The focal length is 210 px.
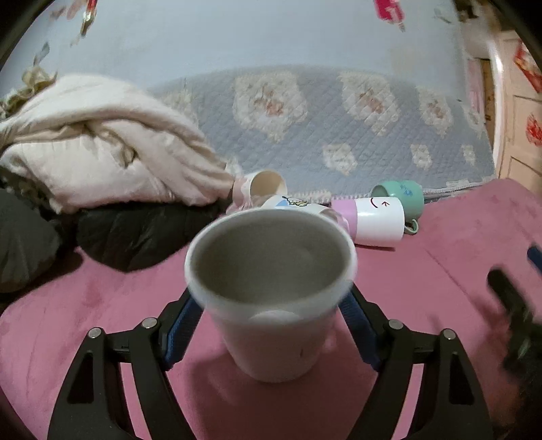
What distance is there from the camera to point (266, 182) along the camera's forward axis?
36.9cm

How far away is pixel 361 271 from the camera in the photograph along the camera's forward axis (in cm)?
24.2

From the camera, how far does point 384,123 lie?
1.560 ft

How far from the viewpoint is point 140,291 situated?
210 millimetres

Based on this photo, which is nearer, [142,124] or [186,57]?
[142,124]

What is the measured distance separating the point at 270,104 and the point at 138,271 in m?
0.474

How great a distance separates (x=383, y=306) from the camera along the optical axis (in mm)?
190

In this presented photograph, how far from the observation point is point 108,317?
0.168 m

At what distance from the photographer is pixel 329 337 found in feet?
0.523

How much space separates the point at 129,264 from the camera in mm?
250

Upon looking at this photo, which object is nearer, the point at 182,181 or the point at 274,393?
the point at 274,393

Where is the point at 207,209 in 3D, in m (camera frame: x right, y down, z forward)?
(-0.113, -0.031, 0.365)

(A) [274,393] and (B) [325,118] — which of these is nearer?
(A) [274,393]

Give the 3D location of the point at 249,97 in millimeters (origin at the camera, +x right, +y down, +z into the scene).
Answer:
(-53, -330, 462)

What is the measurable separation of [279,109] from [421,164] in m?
0.450

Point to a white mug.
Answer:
[271, 294]

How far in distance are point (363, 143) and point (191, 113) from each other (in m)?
0.468

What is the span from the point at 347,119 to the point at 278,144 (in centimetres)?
20.2

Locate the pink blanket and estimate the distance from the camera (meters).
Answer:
(440,270), 0.237 meters
